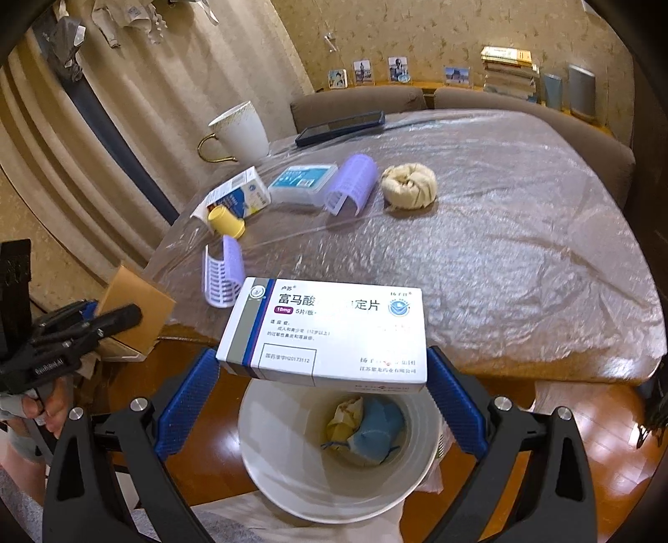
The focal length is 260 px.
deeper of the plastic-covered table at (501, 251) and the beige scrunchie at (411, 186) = the beige scrunchie
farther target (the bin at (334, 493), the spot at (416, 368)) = the bin at (334, 493)
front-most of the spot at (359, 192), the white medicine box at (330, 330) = the white medicine box at (330, 330)
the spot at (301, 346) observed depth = 0.115 metres
